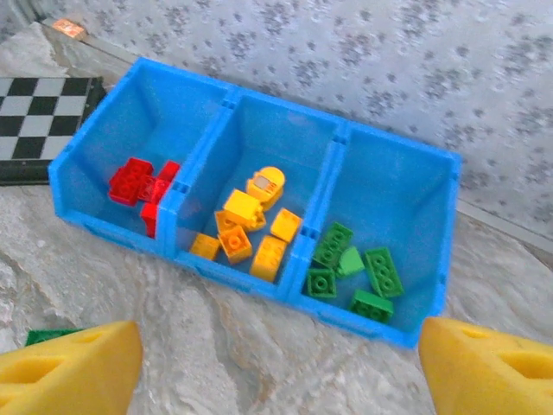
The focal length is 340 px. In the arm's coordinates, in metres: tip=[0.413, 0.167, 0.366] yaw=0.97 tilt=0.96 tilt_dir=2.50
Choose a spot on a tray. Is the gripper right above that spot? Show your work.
Tray: at (393, 141)
Going straight down, the gripper lands at: (262, 385)
Offset right in the picture ≈ 0.162 m
Offset up in the picture ≈ 0.268 m
Picture right, in the arm's axes = (cos(yaw), sin(yaw)) = (cos(0.97), sin(0.97)) = (0.565, 0.825)
Picture up, in the arm's axes = (-sin(yaw), cos(yaw)) = (-0.825, 0.565)
Move = offset right * picture right + offset up * picture up = 0.162 * (0.565, 0.825) + 0.268 * (-0.825, 0.565) = (-0.130, 0.285) m
Goal = tip + move = (0.413, 0.167) + (-0.130, 0.285) = (0.283, 0.452) m
Distance to move = sqrt((-0.130)^2 + 0.285^2) = 0.313 m
Lined up (within 0.02 m)? 0.313 >= 0.02, so no
